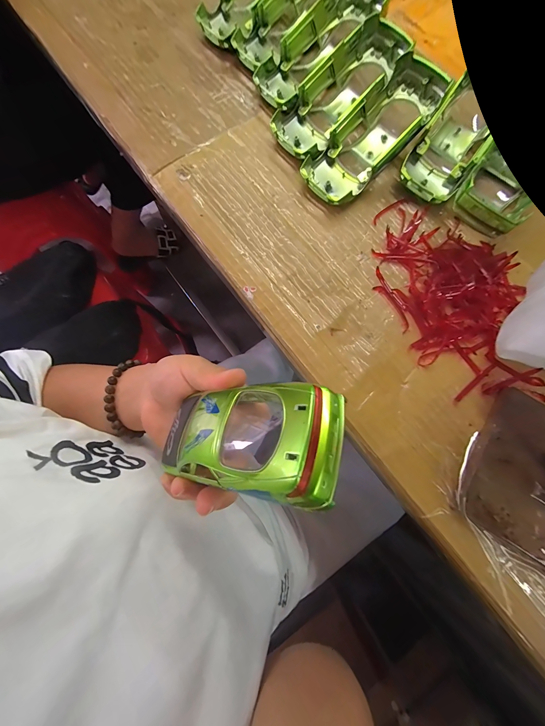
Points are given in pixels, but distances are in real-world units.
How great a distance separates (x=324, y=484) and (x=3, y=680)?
0.16m

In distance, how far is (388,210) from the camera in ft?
0.82

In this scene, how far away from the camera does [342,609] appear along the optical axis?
0.72 meters

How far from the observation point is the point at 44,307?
1.736ft

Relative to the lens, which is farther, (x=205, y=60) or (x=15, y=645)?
(x=205, y=60)

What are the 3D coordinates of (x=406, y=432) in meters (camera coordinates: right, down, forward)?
(0.099, 0.052, 0.210)

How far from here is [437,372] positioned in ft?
0.72

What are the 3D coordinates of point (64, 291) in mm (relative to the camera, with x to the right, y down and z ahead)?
(-395, -136, 535)

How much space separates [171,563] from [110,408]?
13.3 cm

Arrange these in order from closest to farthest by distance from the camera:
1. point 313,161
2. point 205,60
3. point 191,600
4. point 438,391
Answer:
point 191,600
point 438,391
point 313,161
point 205,60

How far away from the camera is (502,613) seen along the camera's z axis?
18.3 cm

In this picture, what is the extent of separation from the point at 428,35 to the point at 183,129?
279 mm

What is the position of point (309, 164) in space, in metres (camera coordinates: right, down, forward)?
(0.033, -0.177, 0.251)

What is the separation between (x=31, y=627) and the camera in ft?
0.44

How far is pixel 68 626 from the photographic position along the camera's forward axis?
5.68 inches

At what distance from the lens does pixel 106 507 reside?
177 mm

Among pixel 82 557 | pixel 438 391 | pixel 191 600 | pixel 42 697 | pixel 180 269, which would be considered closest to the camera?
pixel 42 697

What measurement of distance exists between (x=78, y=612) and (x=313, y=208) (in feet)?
1.06

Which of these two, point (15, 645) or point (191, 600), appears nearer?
point (15, 645)

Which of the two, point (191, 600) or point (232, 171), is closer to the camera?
point (191, 600)

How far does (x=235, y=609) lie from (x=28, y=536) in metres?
0.14

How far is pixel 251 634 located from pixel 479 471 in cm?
19.6

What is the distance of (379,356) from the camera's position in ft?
0.73
